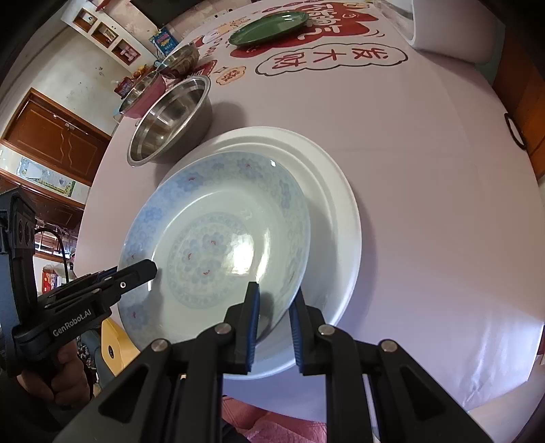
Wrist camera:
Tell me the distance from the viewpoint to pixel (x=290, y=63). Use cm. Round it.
22 cm
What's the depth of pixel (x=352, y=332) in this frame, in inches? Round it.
5 in
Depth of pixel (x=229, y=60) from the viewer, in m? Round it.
0.29 m
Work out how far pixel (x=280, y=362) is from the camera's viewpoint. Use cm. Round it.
12 cm
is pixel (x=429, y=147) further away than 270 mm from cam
No
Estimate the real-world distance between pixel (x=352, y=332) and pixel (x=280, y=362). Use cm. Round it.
6 cm
